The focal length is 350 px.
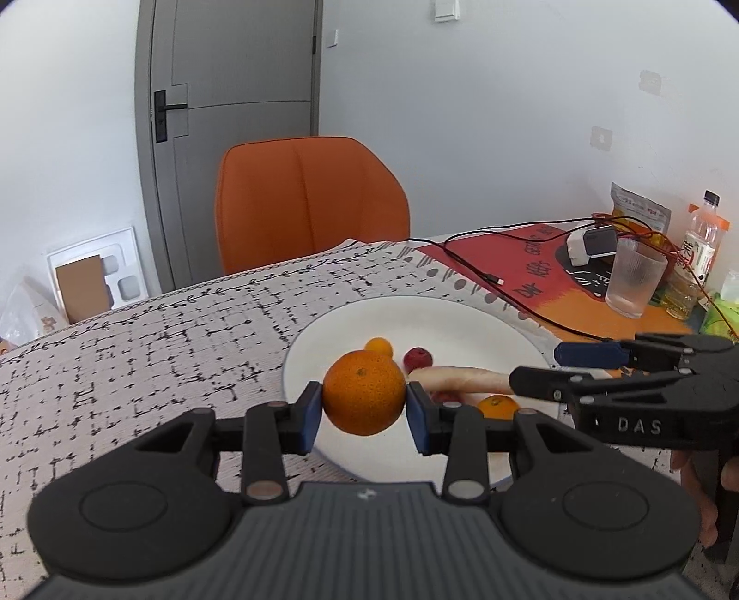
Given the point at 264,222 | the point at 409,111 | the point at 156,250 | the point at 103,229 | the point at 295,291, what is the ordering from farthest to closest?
the point at 156,250
the point at 103,229
the point at 409,111
the point at 264,222
the point at 295,291

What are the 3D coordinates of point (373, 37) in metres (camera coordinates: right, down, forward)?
(0.027, -1.077, 1.055)

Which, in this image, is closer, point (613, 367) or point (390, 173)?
point (613, 367)

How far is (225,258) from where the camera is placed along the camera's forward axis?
22.97 inches

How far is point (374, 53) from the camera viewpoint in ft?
3.558

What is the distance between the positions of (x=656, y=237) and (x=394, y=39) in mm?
1092

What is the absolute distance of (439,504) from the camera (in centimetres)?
5.5

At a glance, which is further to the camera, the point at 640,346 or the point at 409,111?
the point at 409,111

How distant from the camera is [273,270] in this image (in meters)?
0.451

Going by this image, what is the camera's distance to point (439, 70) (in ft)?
2.936

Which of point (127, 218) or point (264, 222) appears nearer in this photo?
point (264, 222)

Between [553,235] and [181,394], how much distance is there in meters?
0.763

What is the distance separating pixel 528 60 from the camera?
0.651m

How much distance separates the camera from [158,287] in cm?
143.5

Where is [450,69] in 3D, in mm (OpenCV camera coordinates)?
(260, -743, 861)

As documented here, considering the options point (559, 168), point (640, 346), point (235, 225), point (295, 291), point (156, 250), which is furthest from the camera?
point (156, 250)

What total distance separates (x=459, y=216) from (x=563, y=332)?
754 mm

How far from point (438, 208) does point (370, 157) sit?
392 millimetres

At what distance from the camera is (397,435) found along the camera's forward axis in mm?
232

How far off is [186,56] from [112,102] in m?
0.377

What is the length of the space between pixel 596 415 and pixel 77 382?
15.83 inches

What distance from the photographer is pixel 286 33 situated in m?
1.217

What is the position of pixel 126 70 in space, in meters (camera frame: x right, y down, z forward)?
(-1.002, -0.988, 0.900)
